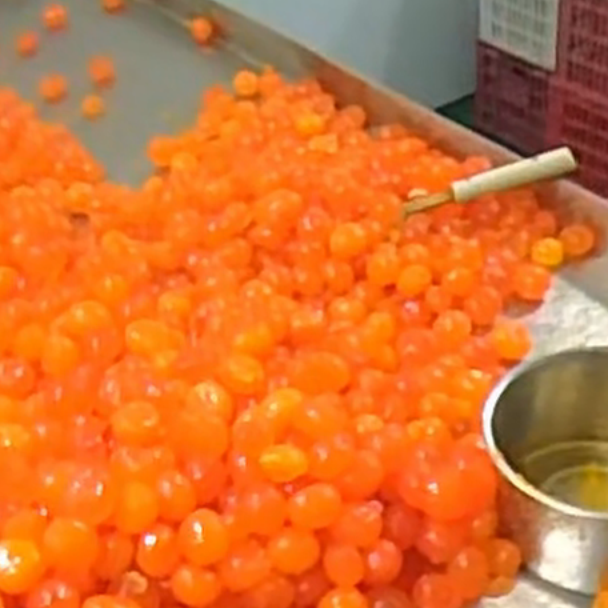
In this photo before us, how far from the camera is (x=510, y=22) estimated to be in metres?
2.68

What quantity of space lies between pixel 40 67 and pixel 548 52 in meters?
1.64

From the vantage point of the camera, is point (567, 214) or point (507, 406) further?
point (567, 214)

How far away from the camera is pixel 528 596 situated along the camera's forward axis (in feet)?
2.16

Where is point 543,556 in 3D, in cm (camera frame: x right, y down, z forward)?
(14.8, 15.6, 65.1)

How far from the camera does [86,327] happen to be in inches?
31.50

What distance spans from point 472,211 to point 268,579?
0.46 m

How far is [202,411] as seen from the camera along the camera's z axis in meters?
0.68

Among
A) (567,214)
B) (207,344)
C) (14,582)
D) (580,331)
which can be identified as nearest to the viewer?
(14,582)

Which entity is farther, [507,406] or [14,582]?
[507,406]

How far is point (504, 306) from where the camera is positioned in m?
0.88

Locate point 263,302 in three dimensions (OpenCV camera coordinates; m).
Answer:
(-0.031, -0.001, 0.824)

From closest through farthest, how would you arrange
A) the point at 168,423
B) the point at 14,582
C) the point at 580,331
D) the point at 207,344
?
the point at 14,582, the point at 168,423, the point at 207,344, the point at 580,331

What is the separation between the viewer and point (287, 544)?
0.62 m

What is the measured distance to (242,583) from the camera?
1.985ft

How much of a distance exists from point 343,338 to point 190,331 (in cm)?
11.6

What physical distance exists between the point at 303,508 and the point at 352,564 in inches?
1.84

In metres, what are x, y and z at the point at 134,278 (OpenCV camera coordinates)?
(-0.139, -0.021, 0.878)

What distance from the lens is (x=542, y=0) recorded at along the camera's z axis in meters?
2.60

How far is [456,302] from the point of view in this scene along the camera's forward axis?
2.828ft

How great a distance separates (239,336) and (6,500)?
0.696ft

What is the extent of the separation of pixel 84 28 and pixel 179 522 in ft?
3.27
